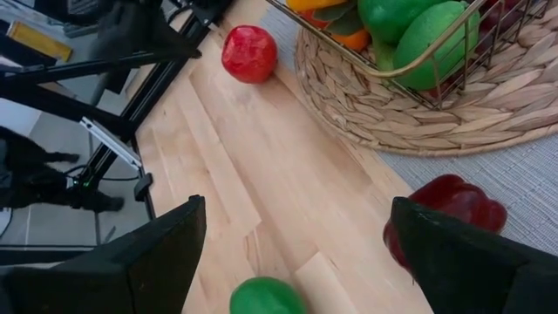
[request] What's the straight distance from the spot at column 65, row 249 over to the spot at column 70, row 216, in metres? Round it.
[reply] About 0.99 metres, straight-line.
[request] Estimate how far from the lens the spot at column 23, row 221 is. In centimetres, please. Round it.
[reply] It's about 391 centimetres away.
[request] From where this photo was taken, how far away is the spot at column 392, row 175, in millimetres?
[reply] 285 millimetres.
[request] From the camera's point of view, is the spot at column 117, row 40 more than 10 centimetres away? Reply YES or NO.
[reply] YES
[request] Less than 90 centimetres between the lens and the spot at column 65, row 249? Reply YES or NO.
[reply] NO
